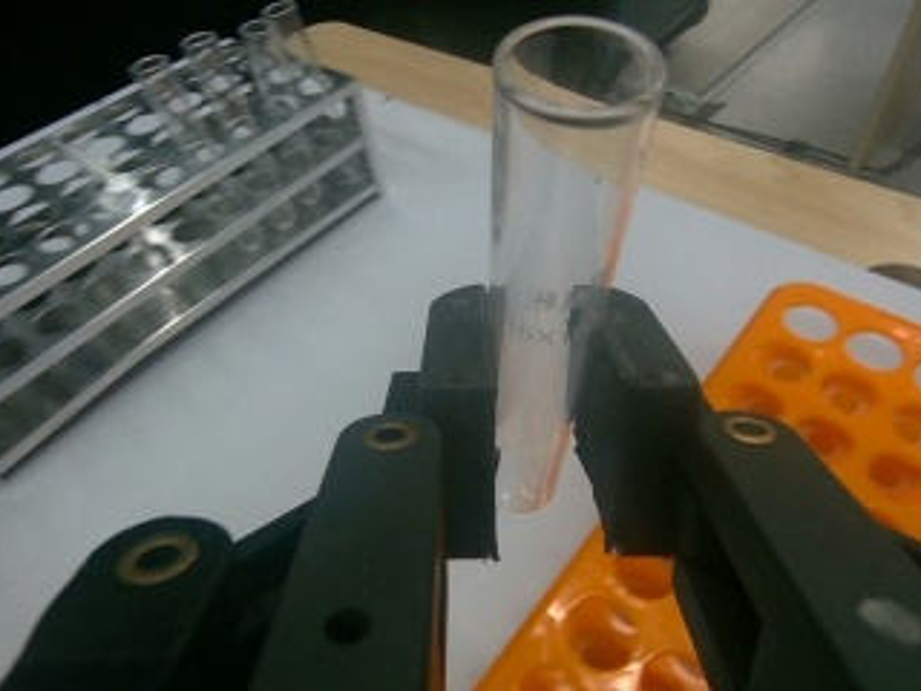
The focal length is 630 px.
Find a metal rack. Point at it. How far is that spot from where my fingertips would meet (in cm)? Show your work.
Where the fingertips would meet: at (537, 381), depth: about 11.2 cm
Metal rack: at (50, 269), depth: about 24.2 cm
Ahead = object depth - fingertip depth = 24.2 - 11.2 = 13.0 cm
Right of the fingertips: about -18.0 cm
Down from the fingertips: about -3.6 cm
Total distance = sqrt(ahead^2 + right^2 + down^2) = sqrt(13.0^2 + (-18.0)^2 + (-3.6)^2) = 22.5 cm
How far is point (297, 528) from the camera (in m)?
0.070
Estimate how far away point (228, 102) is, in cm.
30.9
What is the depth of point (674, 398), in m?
0.077
